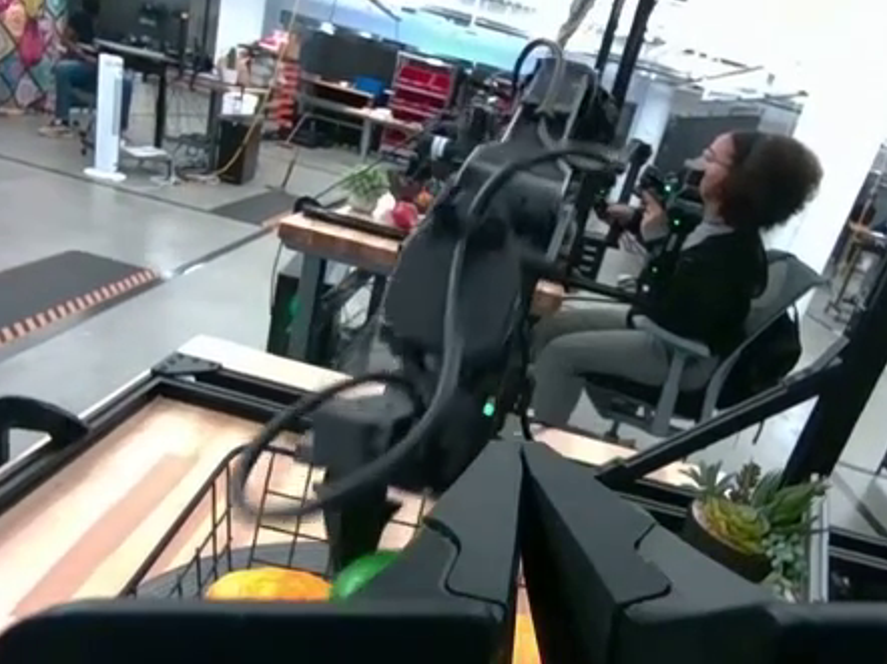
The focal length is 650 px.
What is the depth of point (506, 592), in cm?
6.2
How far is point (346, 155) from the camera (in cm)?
561.0
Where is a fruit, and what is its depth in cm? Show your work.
Position in the image: (275, 578)
Edge pixels: (211, 584), (328, 584)
Size in the image = 328 - 211 = 117 px
Real size ~ 7.5 cm
Depth = focal length * real size / size in the image = 650 * 7.5 / 117 = 41.7 cm
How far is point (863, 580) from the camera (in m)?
0.738
